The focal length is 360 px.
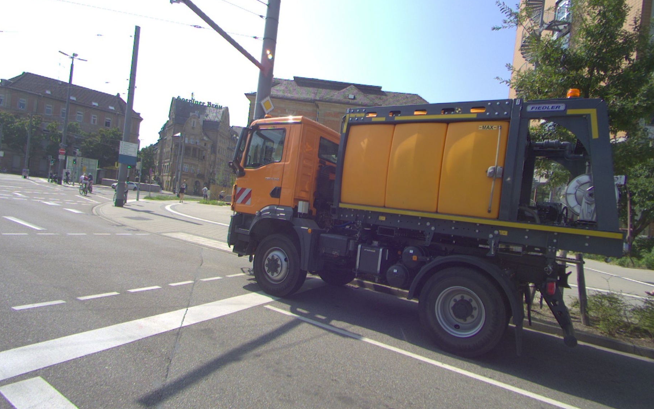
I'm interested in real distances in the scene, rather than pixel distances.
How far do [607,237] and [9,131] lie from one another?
266 ft

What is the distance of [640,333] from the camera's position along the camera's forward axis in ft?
19.6

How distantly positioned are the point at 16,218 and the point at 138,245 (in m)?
5.56

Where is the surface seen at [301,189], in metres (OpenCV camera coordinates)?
(-0.43, -0.25, 6.01)

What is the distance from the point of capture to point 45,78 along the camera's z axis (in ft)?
248

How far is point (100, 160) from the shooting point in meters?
72.5

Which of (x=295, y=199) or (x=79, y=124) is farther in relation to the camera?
(x=79, y=124)

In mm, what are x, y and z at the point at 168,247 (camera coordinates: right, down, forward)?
(-4436, 1156, 10009)

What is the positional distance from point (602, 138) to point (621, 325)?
4.15 metres

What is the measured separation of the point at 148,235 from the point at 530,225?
11645mm

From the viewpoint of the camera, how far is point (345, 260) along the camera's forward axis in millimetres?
5475

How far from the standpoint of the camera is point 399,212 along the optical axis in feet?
15.9

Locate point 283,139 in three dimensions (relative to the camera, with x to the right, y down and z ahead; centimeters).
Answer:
(-73, -105, 604)

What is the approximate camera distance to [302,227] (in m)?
5.69

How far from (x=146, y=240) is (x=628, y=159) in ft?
37.8

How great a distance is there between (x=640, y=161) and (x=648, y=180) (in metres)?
18.2

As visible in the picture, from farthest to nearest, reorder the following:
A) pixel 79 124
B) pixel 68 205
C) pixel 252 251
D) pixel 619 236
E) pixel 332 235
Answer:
pixel 79 124 → pixel 68 205 → pixel 252 251 → pixel 332 235 → pixel 619 236

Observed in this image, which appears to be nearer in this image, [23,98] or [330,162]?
[330,162]

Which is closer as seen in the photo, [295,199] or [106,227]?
[295,199]

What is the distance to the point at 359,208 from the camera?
517 centimetres

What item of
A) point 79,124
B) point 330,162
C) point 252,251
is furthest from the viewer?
point 79,124

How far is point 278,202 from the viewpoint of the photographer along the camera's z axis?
6087 mm

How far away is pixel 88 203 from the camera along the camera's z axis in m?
21.6
